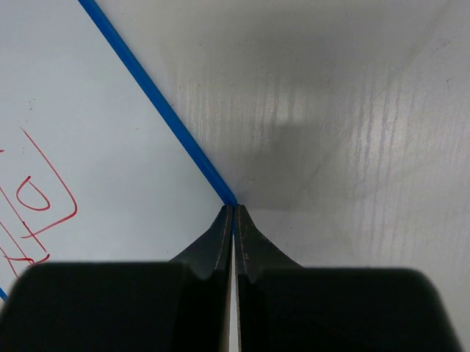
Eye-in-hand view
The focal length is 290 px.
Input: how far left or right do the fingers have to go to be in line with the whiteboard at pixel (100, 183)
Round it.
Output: left by 8 cm
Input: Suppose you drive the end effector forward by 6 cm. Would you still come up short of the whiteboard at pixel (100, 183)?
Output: no
